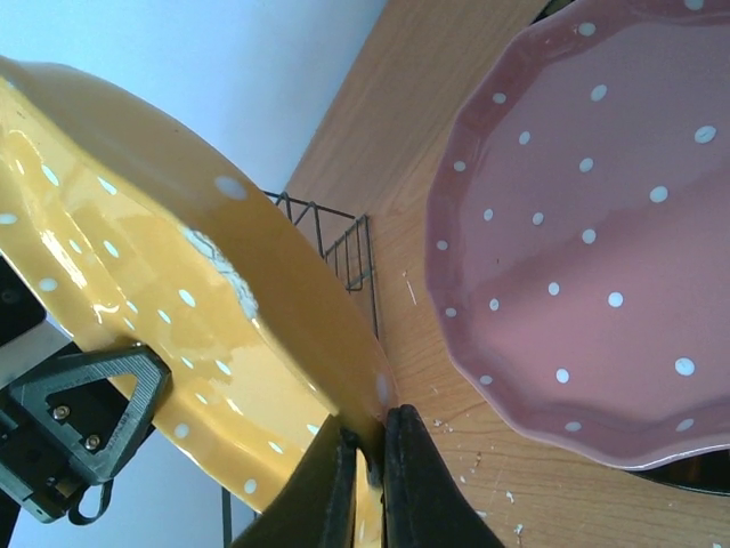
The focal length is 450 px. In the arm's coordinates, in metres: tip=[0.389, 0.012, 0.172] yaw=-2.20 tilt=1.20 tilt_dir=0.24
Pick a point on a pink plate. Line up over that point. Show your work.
Pink plate: pixel (593, 228)
Spot straight below the gripper: (714, 390)
Offset right in the image ≈ -0.037 m
Offset up in the image ≈ 0.066 m
Image right, in the arm's axes = (cos(yaw), sin(yaw)) = (cos(-2.20), sin(-2.20)) = (-0.589, -0.808)
Image up, in the arm's axes = (-sin(yaw), cos(yaw)) = (0.808, -0.589)
Move = offset right · image right + offset up · image up = -0.037 · (-0.589, -0.808) + 0.066 · (0.808, -0.589) = (0.075, -0.009) m
New position = tip + move = (0.389, 0.012) + (0.075, -0.009) = (0.464, 0.003) m
Length of the move = √(0.075² + (-0.009)²) = 0.076 m
Already lined up (within 0.02 m)? 0.076 ≥ 0.02, so no
